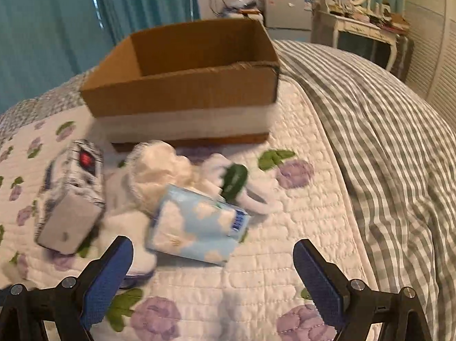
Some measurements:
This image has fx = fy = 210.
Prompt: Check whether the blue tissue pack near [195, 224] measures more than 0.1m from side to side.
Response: no

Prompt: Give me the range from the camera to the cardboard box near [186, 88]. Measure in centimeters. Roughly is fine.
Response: 19cm

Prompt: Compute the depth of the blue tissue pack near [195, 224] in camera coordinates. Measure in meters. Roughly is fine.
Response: 0.16m

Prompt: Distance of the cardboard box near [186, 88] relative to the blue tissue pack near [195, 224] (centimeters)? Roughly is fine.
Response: 12cm

